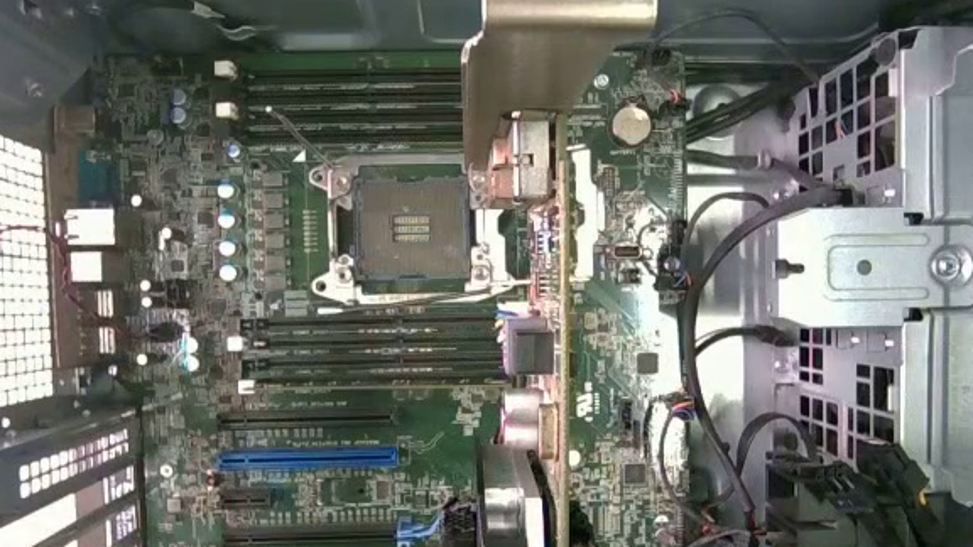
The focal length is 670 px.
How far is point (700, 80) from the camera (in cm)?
35.2
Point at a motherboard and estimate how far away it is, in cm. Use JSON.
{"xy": [343, 321], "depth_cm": 34.0}
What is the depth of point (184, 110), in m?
0.328
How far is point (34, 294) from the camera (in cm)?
28.9
